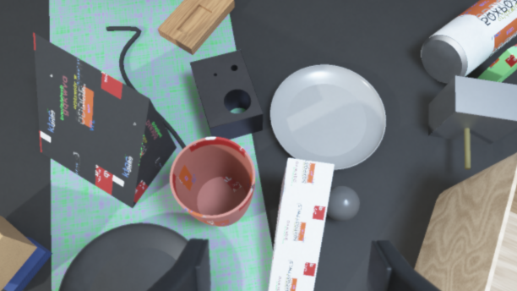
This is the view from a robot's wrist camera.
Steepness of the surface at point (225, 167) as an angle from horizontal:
83°
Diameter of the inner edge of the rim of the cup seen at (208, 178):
73 mm
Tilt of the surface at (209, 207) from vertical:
90°
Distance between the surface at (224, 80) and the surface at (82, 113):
153 mm
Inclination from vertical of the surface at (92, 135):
37°
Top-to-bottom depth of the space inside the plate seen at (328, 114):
11 mm
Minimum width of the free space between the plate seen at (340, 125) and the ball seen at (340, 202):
23 mm
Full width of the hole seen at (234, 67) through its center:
8 mm
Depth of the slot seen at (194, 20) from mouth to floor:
4 mm
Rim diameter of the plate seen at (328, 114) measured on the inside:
141 mm
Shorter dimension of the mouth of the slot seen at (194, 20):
22 mm
